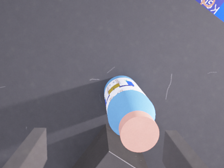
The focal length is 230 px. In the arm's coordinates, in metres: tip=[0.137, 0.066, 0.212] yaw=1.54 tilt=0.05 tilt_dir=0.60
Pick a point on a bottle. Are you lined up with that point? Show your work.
Bottle: pixel (130, 114)
Going straight down, the gripper lands at: (99, 79)
Offset right in the image ≈ 0.022 m
Offset up in the image ≈ -0.003 m
Image right, in the arm's axes = (cos(yaw), sin(yaw)) = (cos(1.54), sin(1.54)) = (0.031, 1.000)
Image up, in the arm's axes = (-sin(yaw), cos(yaw)) = (-1.000, 0.031)
Move = offset right × image right + offset up × image up = 0.022 × (0.031, 1.000) + (-0.003) × (-1.000, 0.031) = (0.004, 0.022) m
Target = tip + move = (0.137, 0.066) + (0.004, 0.022) = (0.141, 0.088) m
Distance to move = √(0.004² + 0.022²) = 0.022 m
Lined up (within 0.02 m)? 0.022 ≥ 0.02, so no
